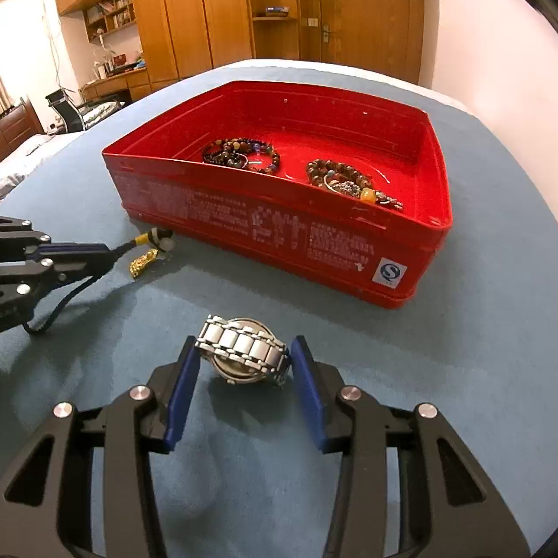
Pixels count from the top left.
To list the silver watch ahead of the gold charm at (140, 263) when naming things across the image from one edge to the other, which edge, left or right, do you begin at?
right
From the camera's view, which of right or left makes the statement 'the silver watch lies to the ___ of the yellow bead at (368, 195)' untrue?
right
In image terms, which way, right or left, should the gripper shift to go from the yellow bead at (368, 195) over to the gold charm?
left
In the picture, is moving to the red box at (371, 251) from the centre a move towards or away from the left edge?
away from
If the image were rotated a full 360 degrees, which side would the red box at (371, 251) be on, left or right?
right
